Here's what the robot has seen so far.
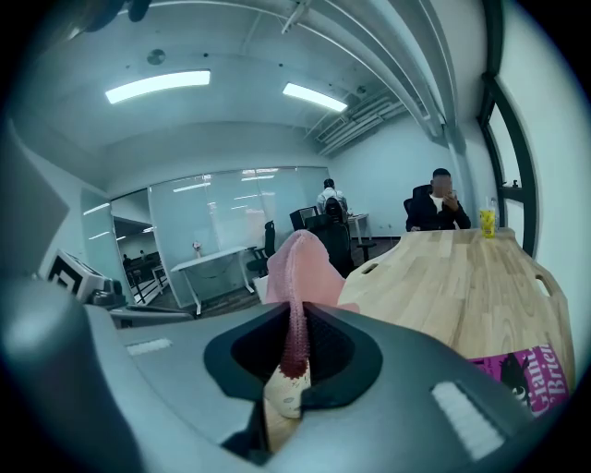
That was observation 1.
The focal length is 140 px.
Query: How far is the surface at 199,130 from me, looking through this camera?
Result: 2.13 metres
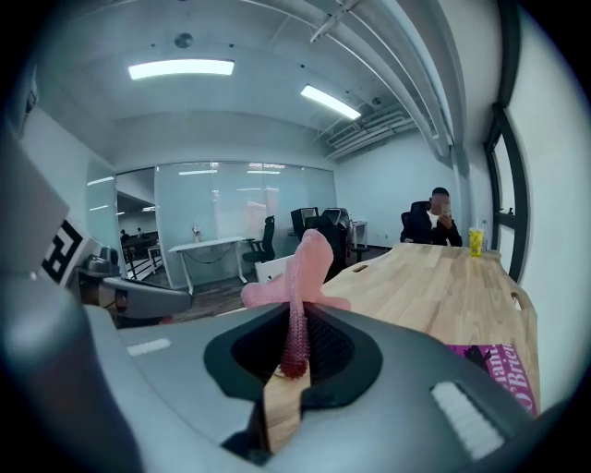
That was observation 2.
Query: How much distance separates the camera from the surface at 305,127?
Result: 3.29 metres
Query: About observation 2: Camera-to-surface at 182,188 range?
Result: 2.07 metres
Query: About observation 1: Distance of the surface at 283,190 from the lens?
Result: 3.16 metres
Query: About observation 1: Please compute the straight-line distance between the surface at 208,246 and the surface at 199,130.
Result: 2.46 metres
